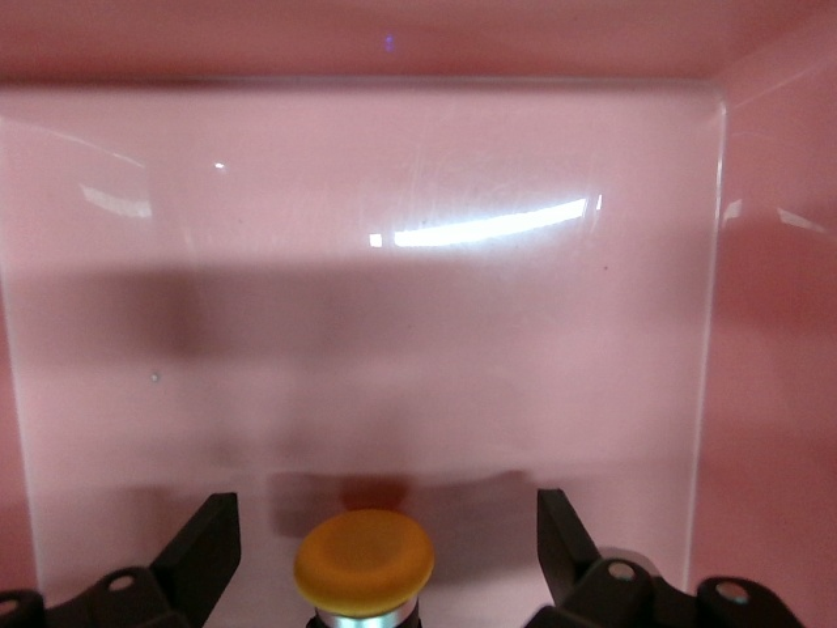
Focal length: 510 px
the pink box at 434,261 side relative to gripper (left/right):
right
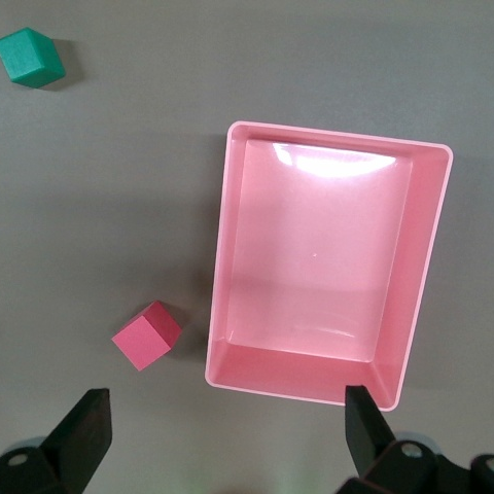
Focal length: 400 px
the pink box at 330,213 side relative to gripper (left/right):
right
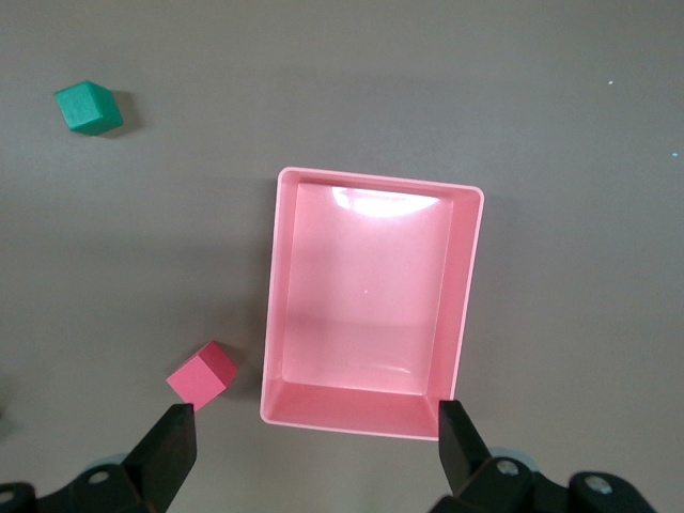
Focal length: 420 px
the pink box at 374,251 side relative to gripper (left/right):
right
